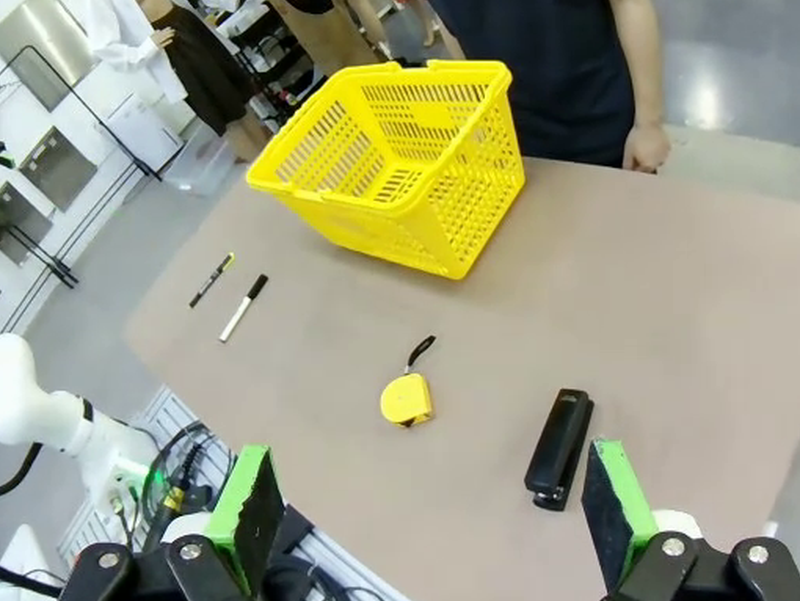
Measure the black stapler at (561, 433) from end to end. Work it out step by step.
Actual size: about 12.0 cm
Edges: (541, 506), (574, 389)
Apparent size = sqrt((574 - 541)^2 + (506 - 389)^2) = 122 px
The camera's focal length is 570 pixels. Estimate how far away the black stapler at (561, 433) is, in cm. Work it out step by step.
Depth = focal length * actual size / apparent size = 570 * 12.0 / 122 = 56.1 cm
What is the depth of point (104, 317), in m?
3.09
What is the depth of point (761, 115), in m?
1.80
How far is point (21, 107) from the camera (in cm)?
312.3
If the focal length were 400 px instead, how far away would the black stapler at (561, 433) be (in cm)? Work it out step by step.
Depth = focal length * actual size / apparent size = 400 * 12.0 / 122 = 39.3 cm
